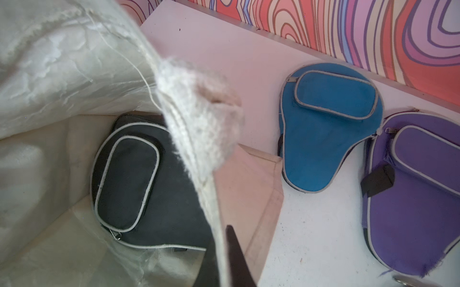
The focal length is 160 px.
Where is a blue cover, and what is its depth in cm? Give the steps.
Position in the image: (329, 129)
Opposite edges: (330, 182), (331, 62)
Span in pixels = √((331 - 330)² + (182 - 62)²) = 120 px
Physical span ≈ 26.0 cm
Depth = focal length × physical span / span in pixels = 160 × 26.0 / 120 = 34.7 cm
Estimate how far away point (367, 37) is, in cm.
36.2
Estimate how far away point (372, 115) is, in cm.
32.1
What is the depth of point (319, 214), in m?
0.312
